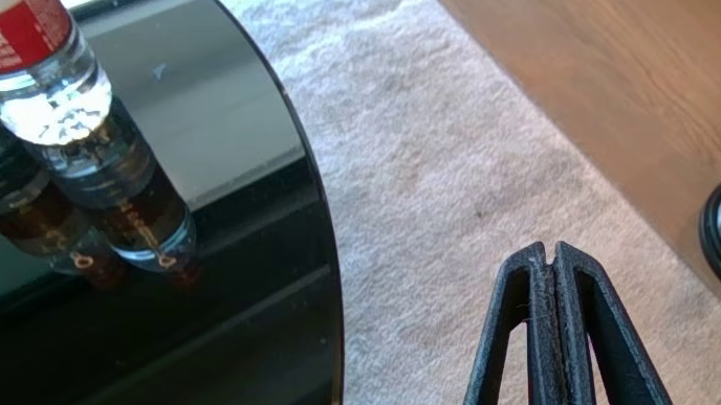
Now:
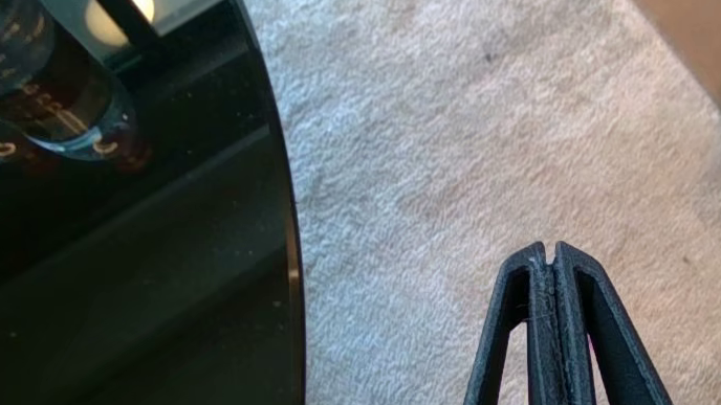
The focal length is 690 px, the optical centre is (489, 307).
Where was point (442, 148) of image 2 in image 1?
[439, 287]
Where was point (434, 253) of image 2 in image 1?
[431, 376]
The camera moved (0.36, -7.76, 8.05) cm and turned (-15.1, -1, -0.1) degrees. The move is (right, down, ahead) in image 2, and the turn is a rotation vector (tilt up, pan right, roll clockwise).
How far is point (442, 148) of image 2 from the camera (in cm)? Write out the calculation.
Match in image 1: (439, 287)
Lens distortion: small
Without the rotation = (439, 287) rotated by (15.1, 1, 0.1) degrees = (449, 99)
Disparity in y = 99 - 148 = -49 px
Pixels from centre = 99 - 307 = -208 px
Depth = (focal length * move down - pixels from centre * move ahead) / disparity = (690 * (-7.76) - (-208) * 8.05) / (-49) = (-5354.4 - (-1674.4)) / (-49) = -3680 / (-49) = 75.1 cm
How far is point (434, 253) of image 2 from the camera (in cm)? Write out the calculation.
Match in image 1: (431, 376)
Lens distortion: small
Without the rotation = (431, 376) rotated by (15.1, 1, 0.1) degrees = (443, 193)
Disparity in y = 193 - 253 = -60 px
Pixels from centre = 193 - 307 = -114 px
Depth = (focal length * move down - pixels from centre * move ahead) / disparity = (690 * (-7.76) - (-114) * 8.05) / (-60) = (-5354.4 - (-917.7)) / (-60) = -4436.7 / (-60) = 73.9 cm
